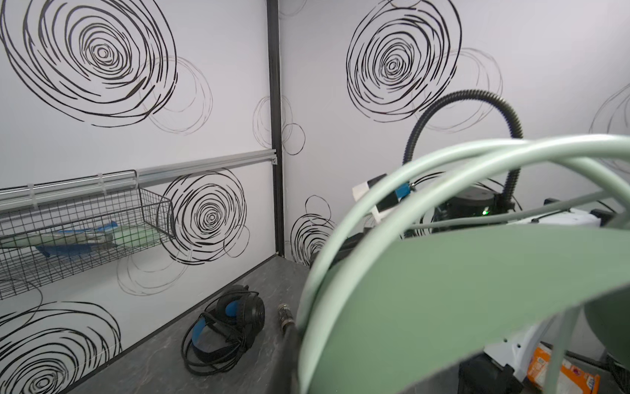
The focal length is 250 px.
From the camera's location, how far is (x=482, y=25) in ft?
1.971

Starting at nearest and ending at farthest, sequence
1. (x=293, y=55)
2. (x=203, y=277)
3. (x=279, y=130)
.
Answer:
(x=203, y=277) < (x=293, y=55) < (x=279, y=130)

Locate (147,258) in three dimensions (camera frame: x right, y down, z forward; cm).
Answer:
(-47.1, 16.1, 68.7)

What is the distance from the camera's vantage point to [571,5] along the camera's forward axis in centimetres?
52.0

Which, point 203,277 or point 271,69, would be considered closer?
point 203,277

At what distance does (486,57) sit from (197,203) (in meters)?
0.870

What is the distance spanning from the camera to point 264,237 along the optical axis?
1060mm

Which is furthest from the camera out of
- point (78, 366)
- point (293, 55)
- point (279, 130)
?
point (279, 130)

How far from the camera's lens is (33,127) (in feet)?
1.510

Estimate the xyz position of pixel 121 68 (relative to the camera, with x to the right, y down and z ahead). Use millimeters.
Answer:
(-448, -278, 559)

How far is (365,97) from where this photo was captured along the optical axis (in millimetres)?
789

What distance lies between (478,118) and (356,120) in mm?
332

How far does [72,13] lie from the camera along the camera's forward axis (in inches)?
18.81

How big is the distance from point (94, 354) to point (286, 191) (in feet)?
2.421

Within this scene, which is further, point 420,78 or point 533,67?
point 420,78

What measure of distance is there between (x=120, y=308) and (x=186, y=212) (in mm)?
282

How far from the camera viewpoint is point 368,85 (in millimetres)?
776

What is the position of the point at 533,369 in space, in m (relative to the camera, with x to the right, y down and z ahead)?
(0.481, 0.355, 0.571)

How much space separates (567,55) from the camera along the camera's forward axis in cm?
53.7

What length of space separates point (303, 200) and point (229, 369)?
23.14 inches

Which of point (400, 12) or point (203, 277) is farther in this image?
point (203, 277)

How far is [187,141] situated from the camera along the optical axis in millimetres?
715

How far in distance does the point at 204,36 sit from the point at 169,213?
48.8cm
